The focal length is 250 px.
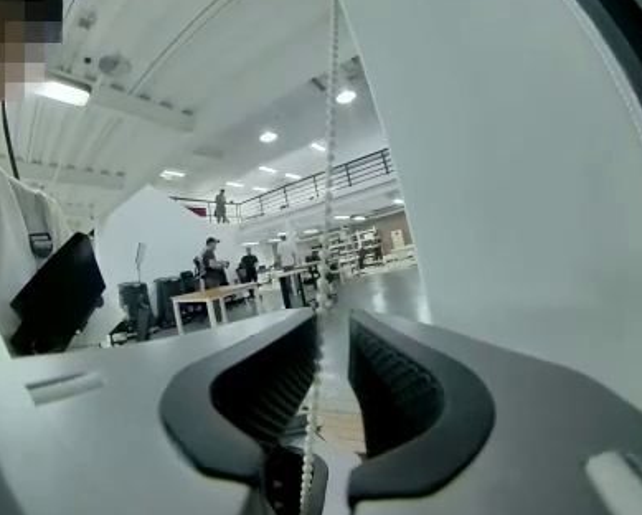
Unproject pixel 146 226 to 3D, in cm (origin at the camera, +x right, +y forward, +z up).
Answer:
(-298.1, 383.1, 38.1)

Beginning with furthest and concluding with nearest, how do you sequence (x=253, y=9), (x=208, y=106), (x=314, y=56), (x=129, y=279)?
1. (x=129, y=279)
2. (x=208, y=106)
3. (x=314, y=56)
4. (x=253, y=9)

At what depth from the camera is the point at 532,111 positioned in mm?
139

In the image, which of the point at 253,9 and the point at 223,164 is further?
the point at 223,164

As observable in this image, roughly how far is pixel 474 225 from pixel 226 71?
2.085 metres

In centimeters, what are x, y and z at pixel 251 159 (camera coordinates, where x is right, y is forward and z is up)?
(-115.5, 377.6, 155.2)

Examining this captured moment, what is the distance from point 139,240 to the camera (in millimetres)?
3777

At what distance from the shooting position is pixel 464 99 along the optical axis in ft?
0.537

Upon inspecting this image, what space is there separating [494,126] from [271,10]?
1.678 metres

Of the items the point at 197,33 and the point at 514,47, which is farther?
the point at 197,33

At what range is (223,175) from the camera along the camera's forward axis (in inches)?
159.95

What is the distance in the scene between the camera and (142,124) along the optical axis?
178.4cm

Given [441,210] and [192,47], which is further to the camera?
[192,47]

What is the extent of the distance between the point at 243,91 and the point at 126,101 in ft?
3.207

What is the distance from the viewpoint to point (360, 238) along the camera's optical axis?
4.569 metres

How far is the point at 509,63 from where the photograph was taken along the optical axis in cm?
13.5

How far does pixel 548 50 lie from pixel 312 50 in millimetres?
1736

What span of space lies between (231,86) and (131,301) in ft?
10.792

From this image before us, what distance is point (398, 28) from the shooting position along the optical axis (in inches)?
6.89

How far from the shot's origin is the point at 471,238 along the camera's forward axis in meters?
0.188

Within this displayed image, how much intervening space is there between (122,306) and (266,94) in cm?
347.9

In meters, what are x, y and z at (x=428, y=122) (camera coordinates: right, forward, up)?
(0.095, 0.185, 0.115)

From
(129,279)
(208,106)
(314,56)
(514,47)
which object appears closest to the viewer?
(514,47)
